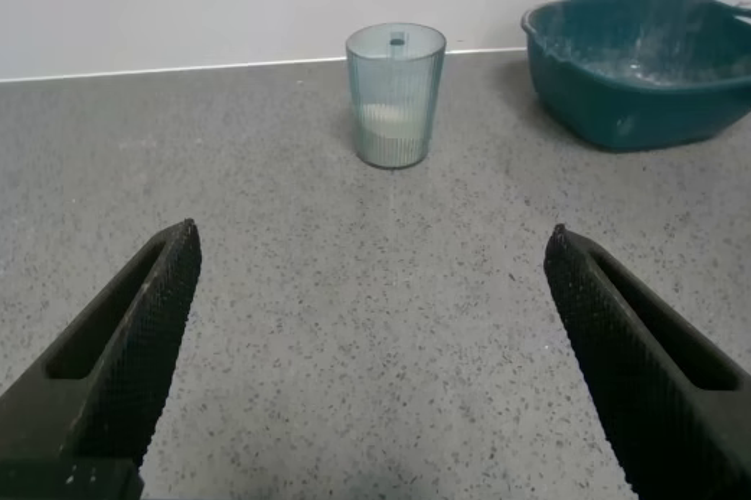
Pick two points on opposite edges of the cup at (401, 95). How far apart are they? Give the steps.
Physical span ≈ 7.2 cm
Endpoints: (350, 95), (436, 95)
Apparent span = 436 - 350 = 86 px
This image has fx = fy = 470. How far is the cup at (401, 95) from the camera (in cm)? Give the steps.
Distance = focal length * physical span / apparent span = 470 * 7.2 / 86 = 39.3 cm
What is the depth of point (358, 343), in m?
0.309
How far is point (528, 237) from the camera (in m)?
0.369
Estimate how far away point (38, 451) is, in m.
0.063
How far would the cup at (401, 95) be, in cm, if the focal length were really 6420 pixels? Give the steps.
Distance = focal length * physical span / apparent span = 6420 * 7.2 / 86 = 537.5 cm
